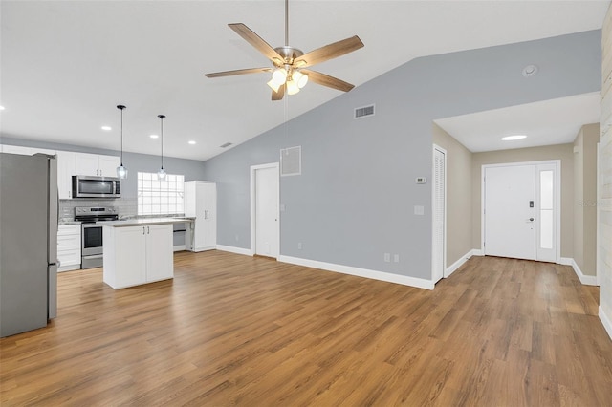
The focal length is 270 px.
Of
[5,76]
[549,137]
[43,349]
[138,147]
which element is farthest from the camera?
[138,147]

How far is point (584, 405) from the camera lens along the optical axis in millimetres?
1781

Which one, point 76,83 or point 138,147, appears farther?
point 138,147

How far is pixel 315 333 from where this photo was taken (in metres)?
2.75

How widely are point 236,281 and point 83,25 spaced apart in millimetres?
3774

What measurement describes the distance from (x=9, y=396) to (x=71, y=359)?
45 cm

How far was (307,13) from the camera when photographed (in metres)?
2.96

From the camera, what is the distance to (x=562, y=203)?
18.2ft

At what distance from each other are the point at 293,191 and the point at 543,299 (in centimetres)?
439

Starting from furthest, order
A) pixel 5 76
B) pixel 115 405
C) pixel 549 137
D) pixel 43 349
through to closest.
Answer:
pixel 549 137, pixel 5 76, pixel 43 349, pixel 115 405

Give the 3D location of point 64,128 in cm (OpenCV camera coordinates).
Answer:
(-449, -140, 510)

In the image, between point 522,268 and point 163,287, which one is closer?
point 163,287

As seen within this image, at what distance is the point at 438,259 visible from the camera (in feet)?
14.6

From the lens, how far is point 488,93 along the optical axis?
3.62 m

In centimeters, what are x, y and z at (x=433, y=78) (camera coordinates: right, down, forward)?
(189, -185, 407)

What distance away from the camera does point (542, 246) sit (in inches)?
229

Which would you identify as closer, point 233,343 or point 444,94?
point 233,343

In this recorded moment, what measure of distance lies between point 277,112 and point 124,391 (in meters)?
4.78

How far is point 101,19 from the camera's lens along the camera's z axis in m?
2.77

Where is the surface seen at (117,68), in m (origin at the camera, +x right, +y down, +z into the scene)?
(-2.42, -1.74, 3.52)

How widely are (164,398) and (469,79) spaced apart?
189 inches

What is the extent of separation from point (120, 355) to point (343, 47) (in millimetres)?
3160

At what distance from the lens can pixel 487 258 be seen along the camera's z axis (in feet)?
20.5
